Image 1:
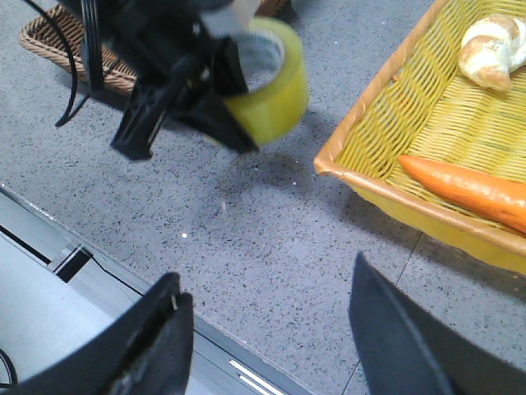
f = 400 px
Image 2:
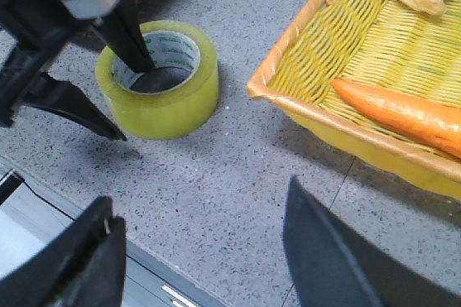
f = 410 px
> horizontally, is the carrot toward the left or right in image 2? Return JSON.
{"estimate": "right"}
